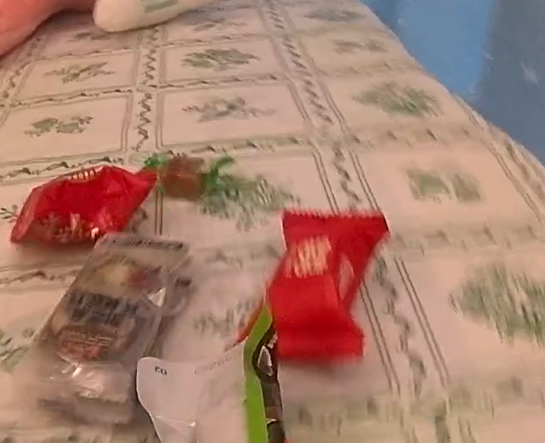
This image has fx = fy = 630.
At what distance from the camera does the red square packet at <321, 287> appear?
Answer: 21.2 cm.
In the actual world, the surface at <246, 372> is how far from the red square packet at <321, 287>?
Answer: 7.3 cm.
The silvery packet at <117, 314> — depth?
Answer: 21.0 cm.
Need depth of the surface at <375, 355> from the camera.
Answer: 22.4 cm.
